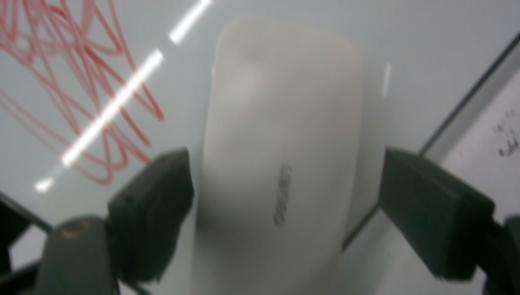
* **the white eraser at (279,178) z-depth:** 8 cm
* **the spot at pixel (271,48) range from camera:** 8 cm
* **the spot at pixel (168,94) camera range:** 11 cm
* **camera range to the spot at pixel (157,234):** 7 cm
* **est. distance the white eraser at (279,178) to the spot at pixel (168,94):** 6 cm
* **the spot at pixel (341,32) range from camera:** 13 cm
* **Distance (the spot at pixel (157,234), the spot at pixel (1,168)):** 8 cm
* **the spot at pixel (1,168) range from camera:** 10 cm
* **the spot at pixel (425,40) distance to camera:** 14 cm
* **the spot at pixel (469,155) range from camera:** 16 cm
